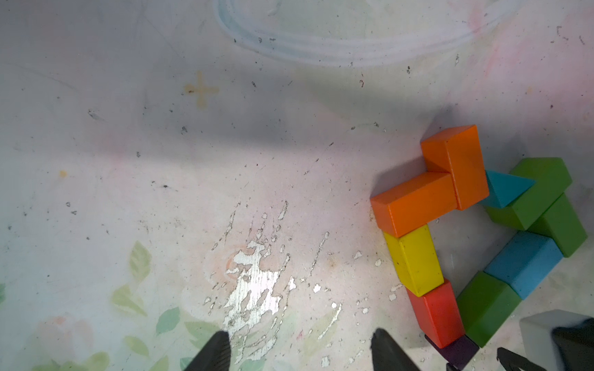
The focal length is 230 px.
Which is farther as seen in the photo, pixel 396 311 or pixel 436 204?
pixel 396 311

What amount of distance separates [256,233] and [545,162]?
27.0 centimetres

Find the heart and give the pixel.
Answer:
(477, 253)

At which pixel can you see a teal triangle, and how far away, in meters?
[504, 191], 0.198 meters

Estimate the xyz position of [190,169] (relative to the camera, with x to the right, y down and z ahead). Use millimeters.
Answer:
(-82, -11, 181)

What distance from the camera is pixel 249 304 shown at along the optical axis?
20.2 cm

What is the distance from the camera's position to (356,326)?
22.4cm

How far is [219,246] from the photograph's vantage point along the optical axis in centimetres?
19.2

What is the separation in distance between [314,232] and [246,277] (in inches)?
2.73

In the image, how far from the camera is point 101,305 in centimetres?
18.3

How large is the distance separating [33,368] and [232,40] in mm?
288

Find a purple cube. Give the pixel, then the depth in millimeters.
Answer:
[457,349], 210 millimeters

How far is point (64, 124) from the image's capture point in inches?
6.49

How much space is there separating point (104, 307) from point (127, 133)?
0.432ft

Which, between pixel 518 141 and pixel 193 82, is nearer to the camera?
pixel 193 82

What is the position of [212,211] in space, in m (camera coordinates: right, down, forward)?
(-0.068, 0.020, 0.187)

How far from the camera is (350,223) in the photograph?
208 millimetres

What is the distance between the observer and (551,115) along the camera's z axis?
228mm

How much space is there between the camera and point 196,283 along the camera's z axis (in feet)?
0.632
